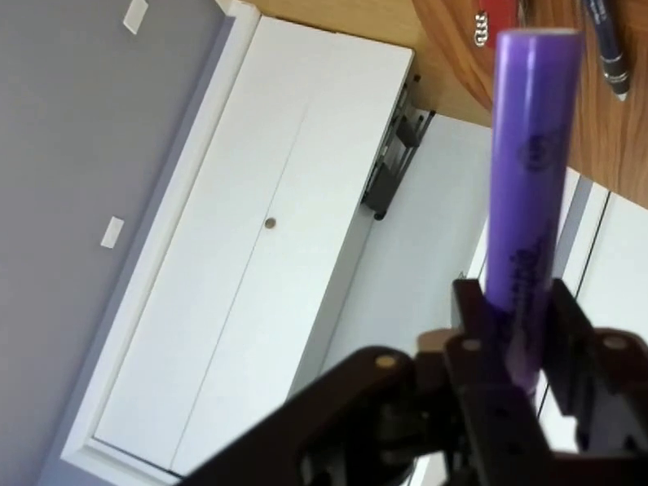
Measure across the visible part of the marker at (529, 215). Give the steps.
Actual size ≈ 1.6 cm
Opposite edges: (488, 211), (559, 218)
Apparent size = √((559 - 488)² + (218 - 211)²) = 71 px
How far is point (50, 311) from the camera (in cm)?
207.2
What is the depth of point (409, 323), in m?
2.671
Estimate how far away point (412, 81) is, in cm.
263.4
